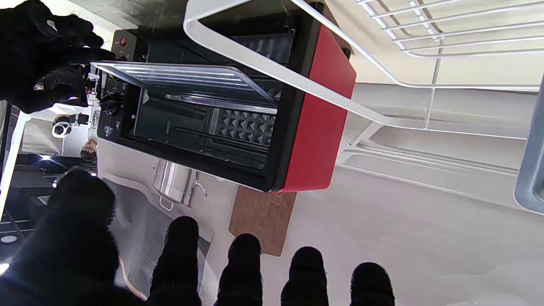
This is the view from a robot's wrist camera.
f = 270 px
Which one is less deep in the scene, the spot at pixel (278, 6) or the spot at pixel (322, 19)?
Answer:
the spot at pixel (322, 19)
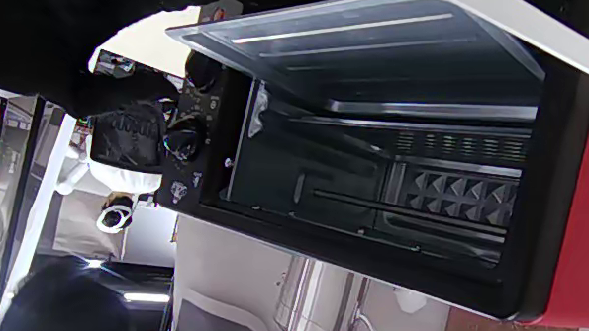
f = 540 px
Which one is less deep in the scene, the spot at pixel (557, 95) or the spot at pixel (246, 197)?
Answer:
the spot at pixel (557, 95)
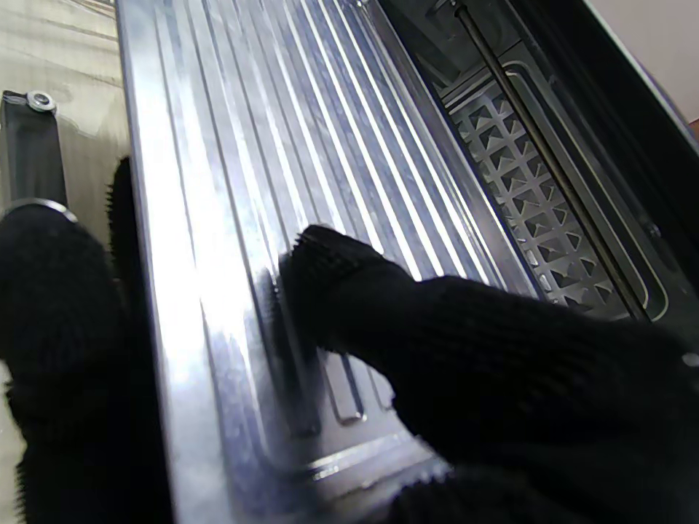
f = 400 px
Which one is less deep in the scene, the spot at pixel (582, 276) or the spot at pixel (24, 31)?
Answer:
the spot at pixel (24, 31)
